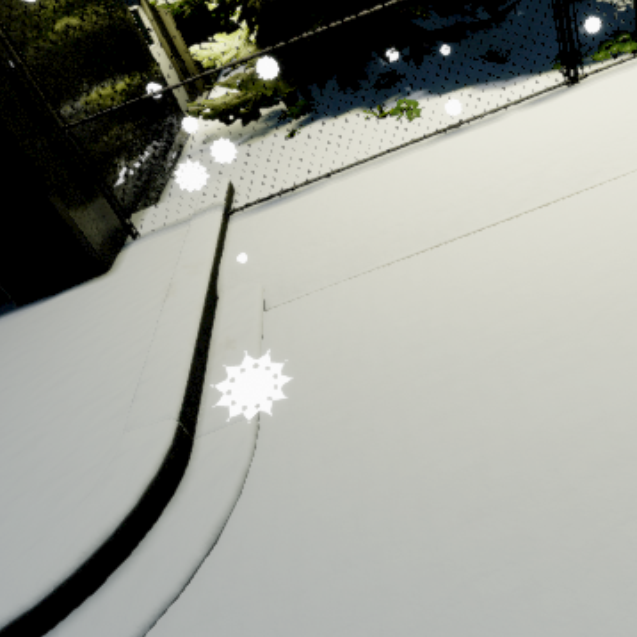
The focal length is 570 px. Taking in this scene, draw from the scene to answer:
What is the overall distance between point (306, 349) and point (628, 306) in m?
2.14

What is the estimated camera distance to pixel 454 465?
280 cm

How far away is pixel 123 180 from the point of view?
771cm

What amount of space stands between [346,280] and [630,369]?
2443mm

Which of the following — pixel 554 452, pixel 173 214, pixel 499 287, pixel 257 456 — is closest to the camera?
pixel 554 452

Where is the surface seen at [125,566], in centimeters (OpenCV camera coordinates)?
(-93, 123, 313)

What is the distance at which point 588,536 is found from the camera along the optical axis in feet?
7.38

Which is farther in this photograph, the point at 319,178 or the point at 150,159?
the point at 150,159

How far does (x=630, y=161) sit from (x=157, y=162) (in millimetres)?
7025

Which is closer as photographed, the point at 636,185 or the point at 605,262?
the point at 605,262

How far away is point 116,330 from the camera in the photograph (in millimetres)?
4901

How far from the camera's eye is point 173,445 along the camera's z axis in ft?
11.4

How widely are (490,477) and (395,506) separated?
1.55 feet

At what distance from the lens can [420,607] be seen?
235cm

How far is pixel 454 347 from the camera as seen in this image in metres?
3.47

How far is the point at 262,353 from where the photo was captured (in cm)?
429

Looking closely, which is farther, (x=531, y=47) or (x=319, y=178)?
(x=531, y=47)

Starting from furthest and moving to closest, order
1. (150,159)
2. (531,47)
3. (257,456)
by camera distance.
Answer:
(150,159) > (531,47) > (257,456)

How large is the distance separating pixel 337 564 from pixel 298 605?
0.75 feet

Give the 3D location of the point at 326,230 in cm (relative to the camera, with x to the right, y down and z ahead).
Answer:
(10, -82, 523)

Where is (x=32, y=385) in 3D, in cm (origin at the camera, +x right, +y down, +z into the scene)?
(-208, 48, 469)

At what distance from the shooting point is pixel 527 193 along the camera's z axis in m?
4.57

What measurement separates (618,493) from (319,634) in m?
1.39
